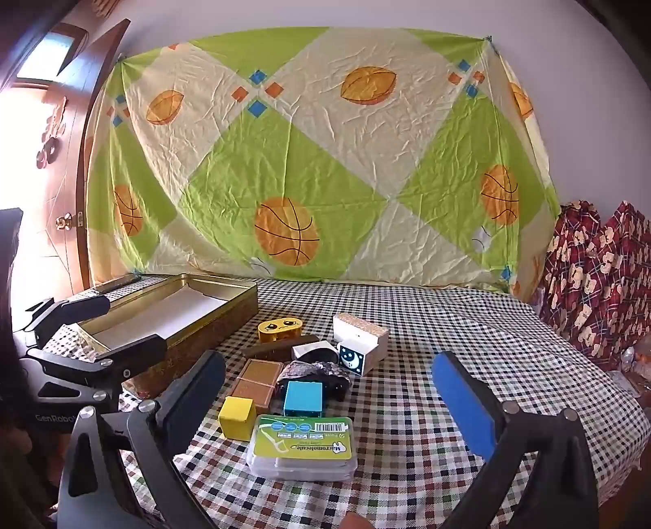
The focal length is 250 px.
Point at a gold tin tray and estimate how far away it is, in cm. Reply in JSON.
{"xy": [211, 329], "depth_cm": 30.9}
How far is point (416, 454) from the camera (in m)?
0.176
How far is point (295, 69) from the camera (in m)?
0.441
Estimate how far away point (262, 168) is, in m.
0.520
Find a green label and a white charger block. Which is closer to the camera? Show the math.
Green label: at (295, 438), depth: about 17.0 cm
White charger block: at (362, 340), depth: about 31.5 cm
Comparison: 17.0 < 31.5
Closer to the camera: green label
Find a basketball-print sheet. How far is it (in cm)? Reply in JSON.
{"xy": [285, 153], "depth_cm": 50.9}
